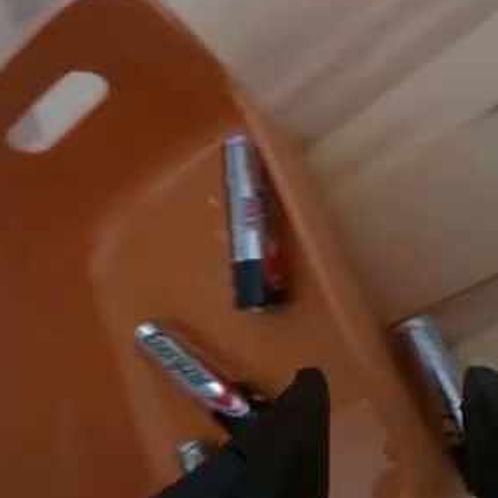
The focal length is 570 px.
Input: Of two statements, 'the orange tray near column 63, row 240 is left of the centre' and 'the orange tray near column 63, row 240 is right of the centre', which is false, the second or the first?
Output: the second
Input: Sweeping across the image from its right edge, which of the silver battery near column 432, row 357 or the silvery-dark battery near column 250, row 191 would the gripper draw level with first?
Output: the silver battery
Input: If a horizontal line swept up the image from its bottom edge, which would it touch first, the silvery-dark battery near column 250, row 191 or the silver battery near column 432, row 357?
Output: the silver battery
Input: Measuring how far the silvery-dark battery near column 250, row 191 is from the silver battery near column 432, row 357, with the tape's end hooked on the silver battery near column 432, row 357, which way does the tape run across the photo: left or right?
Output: left
